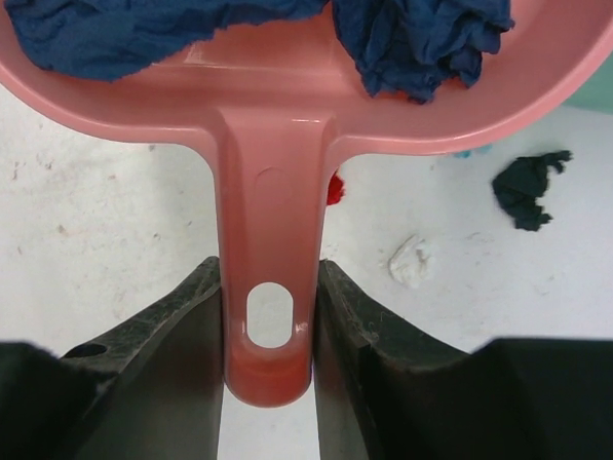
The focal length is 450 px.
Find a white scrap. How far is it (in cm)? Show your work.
Pixel: (410, 264)
Edge pixels: (396, 279), (427, 247)
Apparent size = sqrt((427 - 396)^2 + (279 - 247)^2) = 45 px
Real size ≈ 4.1 cm
Depth = focal length * real size / apparent size = 450 * 4.1 / 45 = 41.0 cm
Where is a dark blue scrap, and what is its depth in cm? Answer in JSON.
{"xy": [104, 18], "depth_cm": 9.9}
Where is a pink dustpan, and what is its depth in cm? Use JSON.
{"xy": [258, 100], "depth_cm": 11.3}
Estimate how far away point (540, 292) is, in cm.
43.5
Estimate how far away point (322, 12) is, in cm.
11.5
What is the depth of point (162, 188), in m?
0.378
